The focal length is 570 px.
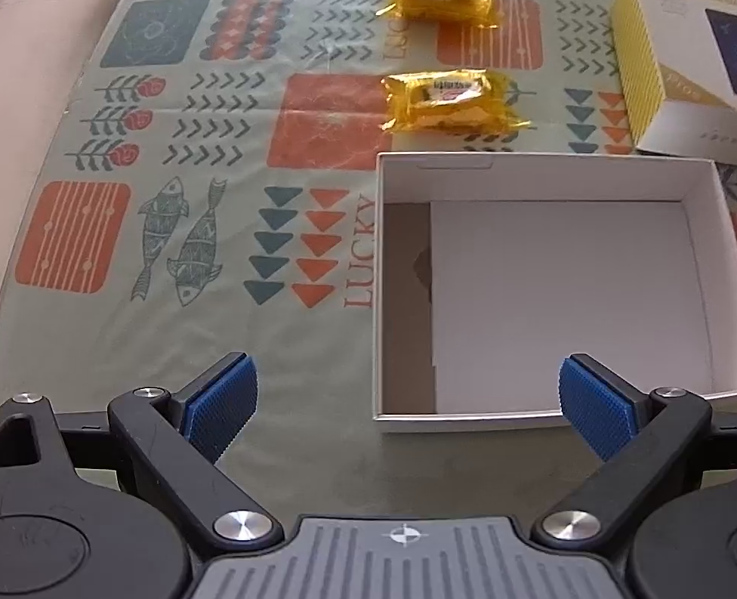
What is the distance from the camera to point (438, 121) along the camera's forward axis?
1.341 ft

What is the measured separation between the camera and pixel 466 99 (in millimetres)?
402

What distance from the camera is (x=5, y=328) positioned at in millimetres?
404

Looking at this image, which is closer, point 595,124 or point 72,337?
point 72,337

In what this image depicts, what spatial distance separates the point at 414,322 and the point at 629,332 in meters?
0.15

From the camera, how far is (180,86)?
475mm

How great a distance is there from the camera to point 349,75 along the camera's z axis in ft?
1.53

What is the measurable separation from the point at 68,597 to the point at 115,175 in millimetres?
461

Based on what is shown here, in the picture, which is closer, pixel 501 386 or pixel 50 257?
pixel 501 386

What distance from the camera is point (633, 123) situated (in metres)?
0.42

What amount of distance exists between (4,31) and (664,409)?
2.29 metres

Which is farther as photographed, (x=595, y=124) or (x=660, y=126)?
(x=595, y=124)

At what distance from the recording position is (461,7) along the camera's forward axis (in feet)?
1.50

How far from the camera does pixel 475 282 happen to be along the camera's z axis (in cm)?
38.9

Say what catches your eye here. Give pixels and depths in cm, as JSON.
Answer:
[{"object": "open white box", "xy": [561, 284], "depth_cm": 38.4}, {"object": "patterned tablecloth", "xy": [115, 162], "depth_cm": 45.2}]

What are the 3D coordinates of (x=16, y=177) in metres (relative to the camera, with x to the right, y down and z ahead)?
(-1.021, -0.311, 1.360)

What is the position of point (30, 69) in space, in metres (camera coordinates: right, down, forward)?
(-1.143, -0.714, 1.505)

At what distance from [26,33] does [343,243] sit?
1893mm
